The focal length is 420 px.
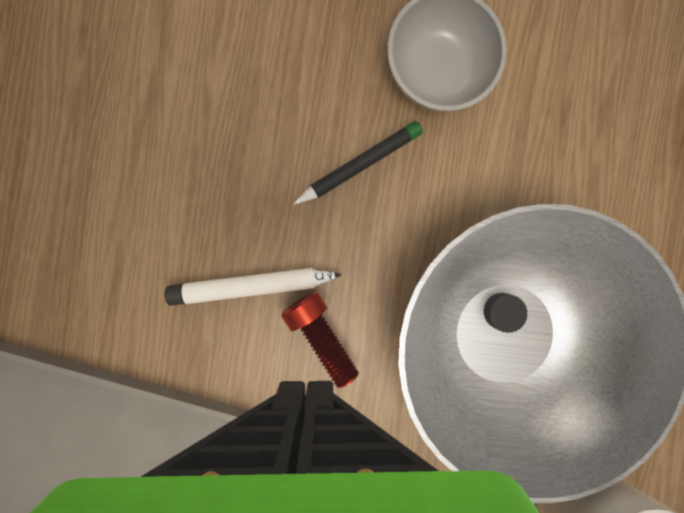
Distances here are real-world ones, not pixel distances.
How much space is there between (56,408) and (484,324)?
0.32 meters

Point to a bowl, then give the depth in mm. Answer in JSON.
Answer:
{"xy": [560, 367], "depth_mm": 316}

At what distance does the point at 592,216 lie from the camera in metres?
0.26

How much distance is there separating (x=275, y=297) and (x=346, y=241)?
0.07 metres

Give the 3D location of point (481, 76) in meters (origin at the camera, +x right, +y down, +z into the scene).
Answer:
(0.099, -0.129, 0.300)

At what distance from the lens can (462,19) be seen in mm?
297

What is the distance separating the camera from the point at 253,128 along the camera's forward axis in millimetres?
306

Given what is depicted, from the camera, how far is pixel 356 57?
1.010ft

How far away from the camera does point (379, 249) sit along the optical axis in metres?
0.31

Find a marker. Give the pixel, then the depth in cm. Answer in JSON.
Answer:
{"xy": [246, 286], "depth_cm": 29.5}

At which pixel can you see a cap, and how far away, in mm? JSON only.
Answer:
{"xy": [505, 313], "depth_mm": 302}

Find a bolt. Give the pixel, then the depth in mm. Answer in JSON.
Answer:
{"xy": [320, 337], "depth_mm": 291}

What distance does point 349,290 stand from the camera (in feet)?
1.03

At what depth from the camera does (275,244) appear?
30.9 centimetres

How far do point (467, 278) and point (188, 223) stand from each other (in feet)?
0.68

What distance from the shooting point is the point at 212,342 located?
1.015 feet

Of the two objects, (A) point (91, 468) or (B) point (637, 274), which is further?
(A) point (91, 468)

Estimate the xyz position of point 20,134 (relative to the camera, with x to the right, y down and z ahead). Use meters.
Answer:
(-0.229, -0.087, 0.298)

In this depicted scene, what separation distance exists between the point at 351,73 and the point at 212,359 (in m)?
0.23

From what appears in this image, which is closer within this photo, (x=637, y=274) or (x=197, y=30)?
(x=637, y=274)

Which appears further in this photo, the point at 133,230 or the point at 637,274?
the point at 133,230
